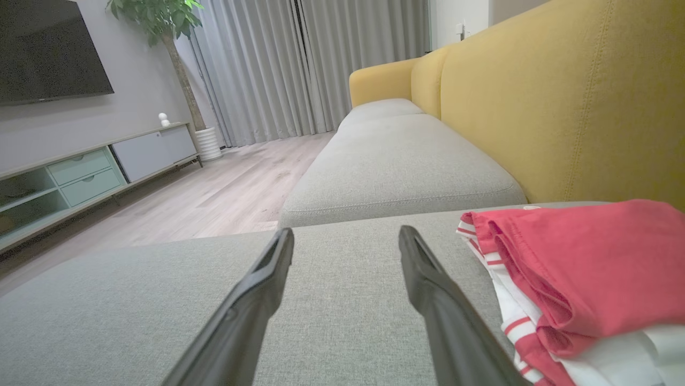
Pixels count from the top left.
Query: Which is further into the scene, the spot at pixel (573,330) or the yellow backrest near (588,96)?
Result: The yellow backrest near (588,96)
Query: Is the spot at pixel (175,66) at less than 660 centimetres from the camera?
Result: Yes
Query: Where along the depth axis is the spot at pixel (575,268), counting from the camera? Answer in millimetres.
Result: ~179 millimetres
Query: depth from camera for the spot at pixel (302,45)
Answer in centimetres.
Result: ~322.8 centimetres
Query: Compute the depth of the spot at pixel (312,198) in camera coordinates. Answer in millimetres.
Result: ~616 millimetres
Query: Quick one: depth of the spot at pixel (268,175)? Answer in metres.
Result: ~2.153 metres
